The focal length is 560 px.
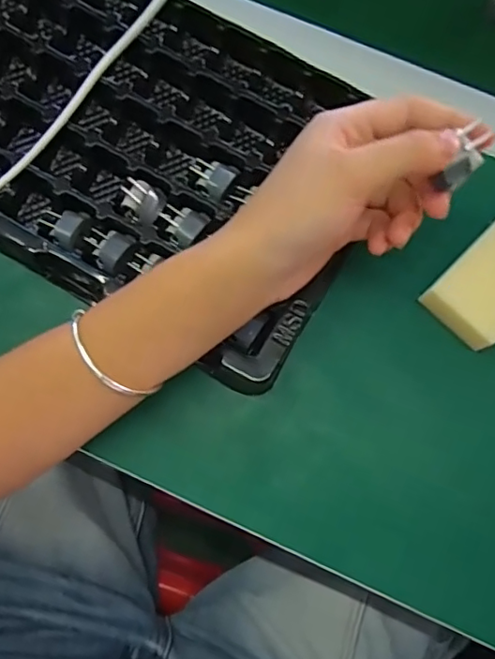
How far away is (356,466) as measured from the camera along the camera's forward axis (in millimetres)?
363

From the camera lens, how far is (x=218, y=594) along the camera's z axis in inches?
20.32

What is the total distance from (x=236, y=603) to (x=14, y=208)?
387 mm

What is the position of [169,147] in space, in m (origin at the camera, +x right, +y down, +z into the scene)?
(-0.055, -0.123, 0.395)

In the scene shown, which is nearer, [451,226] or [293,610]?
[451,226]

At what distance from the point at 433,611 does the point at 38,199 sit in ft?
1.223

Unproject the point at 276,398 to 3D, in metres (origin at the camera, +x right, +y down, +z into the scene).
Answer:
(0.018, 0.047, 0.368)

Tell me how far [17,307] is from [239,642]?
0.341m

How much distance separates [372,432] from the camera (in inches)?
14.41

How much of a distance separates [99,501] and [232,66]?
381mm

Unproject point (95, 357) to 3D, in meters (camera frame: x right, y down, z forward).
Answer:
(-0.081, 0.015, 0.290)

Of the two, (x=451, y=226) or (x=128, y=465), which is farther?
(x=451, y=226)

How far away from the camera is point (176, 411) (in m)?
0.358

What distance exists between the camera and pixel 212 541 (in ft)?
2.880

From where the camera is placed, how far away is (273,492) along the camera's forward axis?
0.360 meters

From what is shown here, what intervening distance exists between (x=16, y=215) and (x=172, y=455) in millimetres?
192

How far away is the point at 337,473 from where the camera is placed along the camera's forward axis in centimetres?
36.2

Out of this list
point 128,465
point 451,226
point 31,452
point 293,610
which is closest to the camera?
point 31,452

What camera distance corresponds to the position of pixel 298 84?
395 mm

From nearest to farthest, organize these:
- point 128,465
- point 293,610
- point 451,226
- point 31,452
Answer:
point 31,452
point 128,465
point 451,226
point 293,610

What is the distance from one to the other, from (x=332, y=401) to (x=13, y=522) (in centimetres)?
30.4

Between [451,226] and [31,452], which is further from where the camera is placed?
[451,226]

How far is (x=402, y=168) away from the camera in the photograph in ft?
0.922
